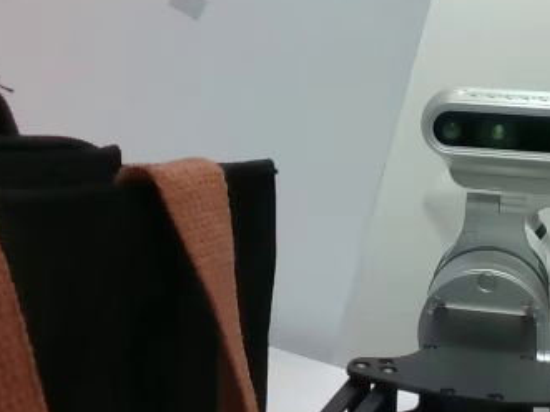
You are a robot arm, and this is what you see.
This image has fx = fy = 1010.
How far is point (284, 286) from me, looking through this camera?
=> It's roughly 903 millimeters from the lens.
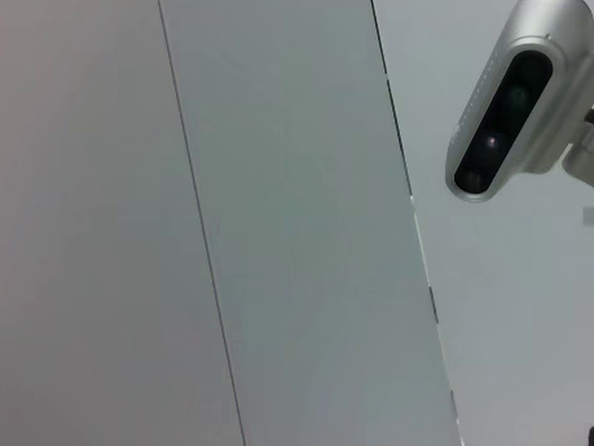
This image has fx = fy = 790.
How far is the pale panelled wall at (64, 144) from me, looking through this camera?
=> It's roughly 514 millimeters from the lens.
